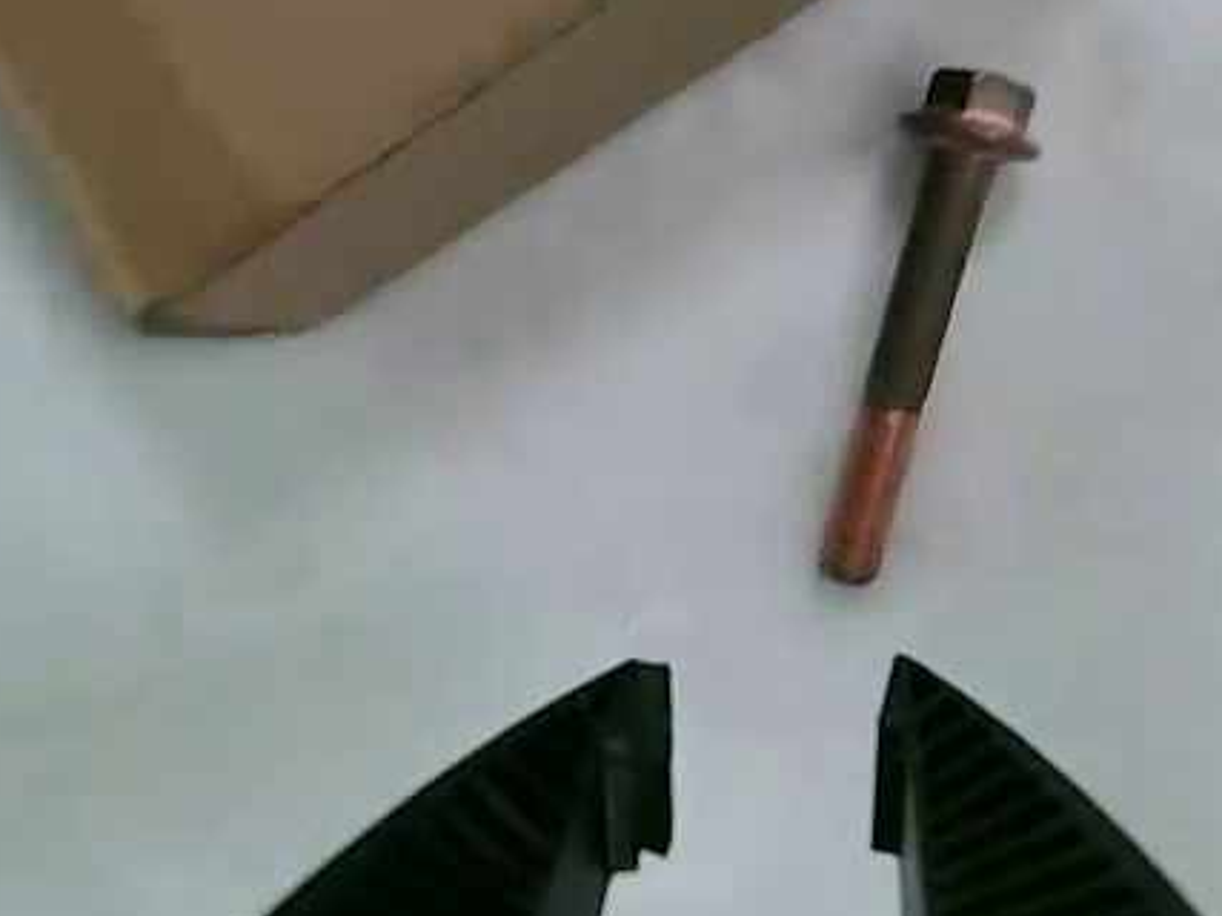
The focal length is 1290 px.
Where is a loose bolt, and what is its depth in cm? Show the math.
Location: (931, 336)
Edges: (832, 498), (995, 73)
Size in the image = sqrt((995 - 832)**2 + (498 - 73)**2) = 455 px
Actual size ~ 6.6 cm
Distance = focal length * actual size / size in the image = 1290 * 6.6 / 455 = 18.7 cm
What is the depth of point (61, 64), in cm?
17.1
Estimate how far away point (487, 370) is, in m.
0.206
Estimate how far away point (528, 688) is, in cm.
21.3
